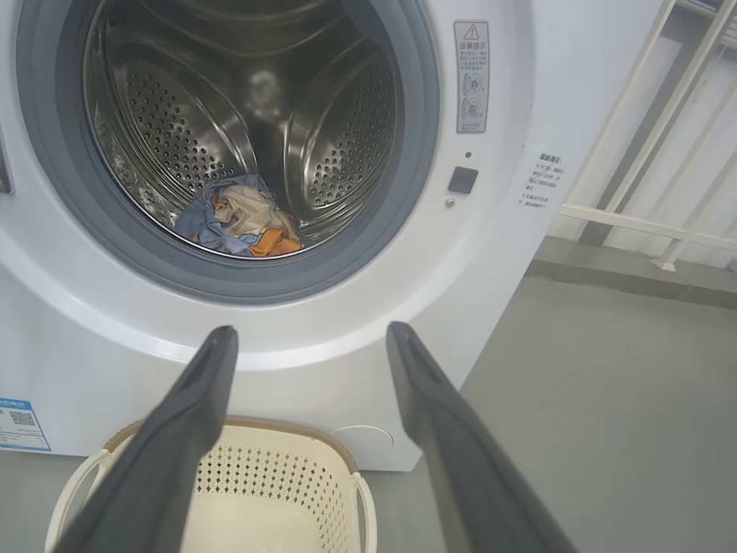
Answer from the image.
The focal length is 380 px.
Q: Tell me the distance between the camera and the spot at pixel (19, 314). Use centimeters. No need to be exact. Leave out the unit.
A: 30
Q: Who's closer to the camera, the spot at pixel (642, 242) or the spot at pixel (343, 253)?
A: spot at pixel (343, 253)
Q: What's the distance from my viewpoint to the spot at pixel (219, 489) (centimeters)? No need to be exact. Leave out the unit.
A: 46
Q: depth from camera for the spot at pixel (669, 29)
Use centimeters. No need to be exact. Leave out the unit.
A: 111
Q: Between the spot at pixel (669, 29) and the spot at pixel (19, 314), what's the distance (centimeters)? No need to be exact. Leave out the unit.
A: 162
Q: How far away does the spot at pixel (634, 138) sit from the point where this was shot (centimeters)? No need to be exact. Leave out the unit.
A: 128
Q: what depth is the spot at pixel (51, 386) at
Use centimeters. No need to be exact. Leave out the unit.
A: 35
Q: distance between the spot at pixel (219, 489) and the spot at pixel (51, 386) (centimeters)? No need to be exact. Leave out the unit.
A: 24
